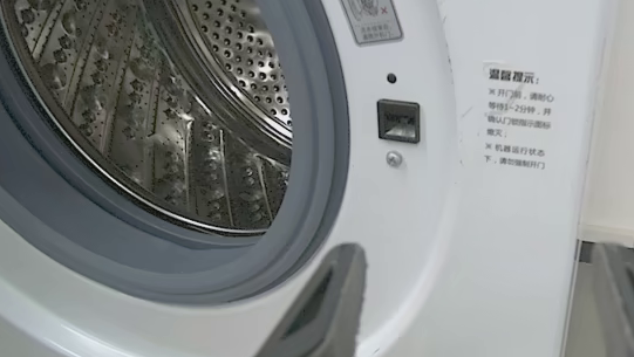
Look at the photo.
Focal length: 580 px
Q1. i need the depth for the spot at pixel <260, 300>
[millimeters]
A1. 426 millimeters

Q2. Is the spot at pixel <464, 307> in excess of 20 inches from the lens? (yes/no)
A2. no

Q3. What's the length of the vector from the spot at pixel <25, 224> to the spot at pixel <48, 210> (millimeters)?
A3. 19 millimeters

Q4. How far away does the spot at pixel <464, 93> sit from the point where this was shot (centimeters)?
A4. 25.9 centimeters

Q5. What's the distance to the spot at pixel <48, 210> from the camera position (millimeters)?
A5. 510 millimeters

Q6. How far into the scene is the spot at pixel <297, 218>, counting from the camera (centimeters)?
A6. 36.6 centimeters

